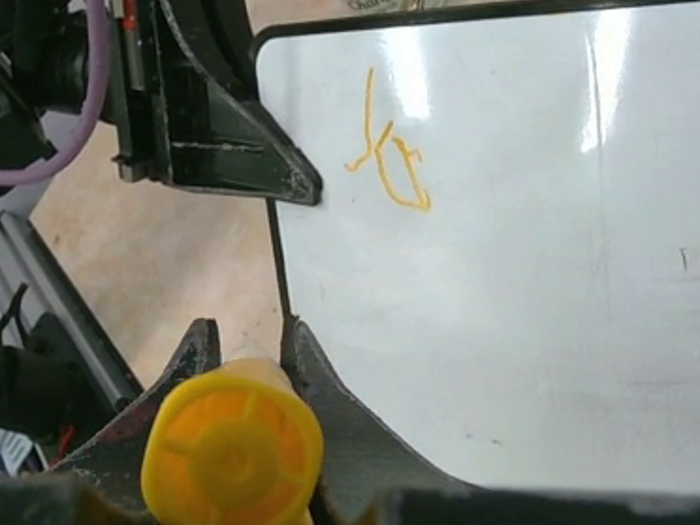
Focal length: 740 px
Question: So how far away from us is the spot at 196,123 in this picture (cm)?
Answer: 34.6 cm

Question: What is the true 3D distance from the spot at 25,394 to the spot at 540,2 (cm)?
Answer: 45.2 cm

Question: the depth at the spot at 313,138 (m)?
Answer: 0.321 m

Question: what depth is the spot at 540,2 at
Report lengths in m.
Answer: 0.253 m

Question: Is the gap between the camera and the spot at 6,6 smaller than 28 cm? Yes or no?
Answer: no

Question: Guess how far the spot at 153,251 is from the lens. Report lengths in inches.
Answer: 23.6 in

